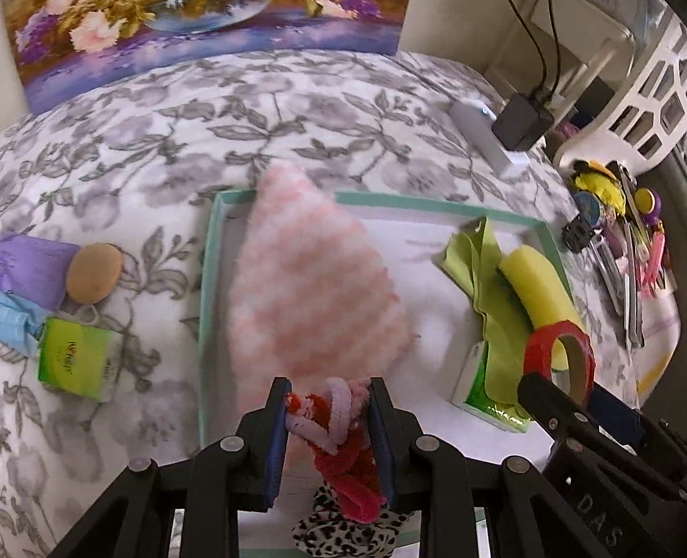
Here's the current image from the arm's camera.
Looking at this photo, what's the depth of point column 272, row 432? (in cm)
Answer: 7.9
Taking depth into account, what's the distance between point column 432, row 364 and point column 64, row 360? (in cm)
Answer: 25.2
Range to point column 382, row 300? (in cm)
Answer: 18.5
In this image, which is closer: point column 448, row 131 or point column 214, row 347?
Answer: point column 214, row 347
